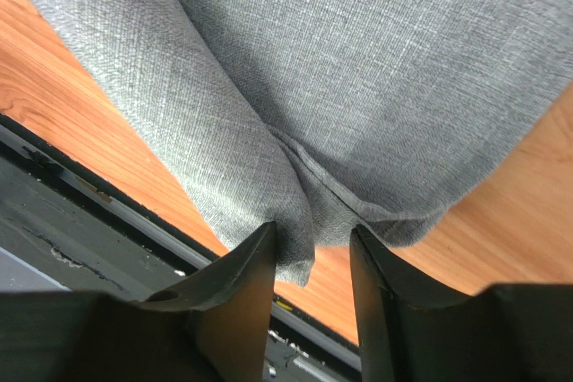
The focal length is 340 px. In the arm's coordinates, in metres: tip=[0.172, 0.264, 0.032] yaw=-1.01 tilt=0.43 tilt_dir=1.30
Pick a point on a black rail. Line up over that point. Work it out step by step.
Black rail: at (74, 191)
Going straight down, the gripper lands at: (312, 229)
Offset right in the picture ≈ -0.181 m
Offset up in the picture ≈ -0.029 m, ignoring height (the point only appears above the landing spot because of the viewpoint)
Picture right, in the arm's axes = (cos(yaw), sin(yaw)) = (cos(-1.01), sin(-1.01)) = (0.532, -0.847)
Picture up, in the arm's axes = (-sin(yaw), cos(yaw)) = (0.847, 0.532)
Move = offset right × picture right + offset up × picture up = -0.181 × (0.532, -0.847) + (-0.029) × (0.847, 0.532) = (-0.121, 0.138) m
New position = tip + move = (0.172, 0.264) + (-0.121, 0.138) = (0.051, 0.402) m
Length of the move = √((-0.121)² + 0.138²) = 0.184 m
Lined up before moving (within 0.02 m)? 0.184 ≥ 0.02, so no
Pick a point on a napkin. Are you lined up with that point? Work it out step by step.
Napkin: at (361, 88)
Going straight down, the gripper lands at: (312, 229)
Offset right in the picture ≈ 0.016 m
Offset up in the picture ≈ 0.059 m
Picture right, in the arm's axes = (cos(yaw), sin(yaw)) = (cos(-1.01), sin(-1.01)) = (0.532, -0.847)
Picture up, in the arm's axes = (-sin(yaw), cos(yaw)) = (0.847, 0.532)
Move = offset right × picture right + offset up × picture up = 0.016 × (0.532, -0.847) + 0.059 × (0.847, 0.532) = (0.058, 0.018) m
New position = tip + move = (0.172, 0.264) + (0.058, 0.018) = (0.230, 0.282) m
Length of the move = √(0.058² + 0.018²) = 0.061 m
Lined up (within 0.02 m)? 0.061 ≥ 0.02, so no
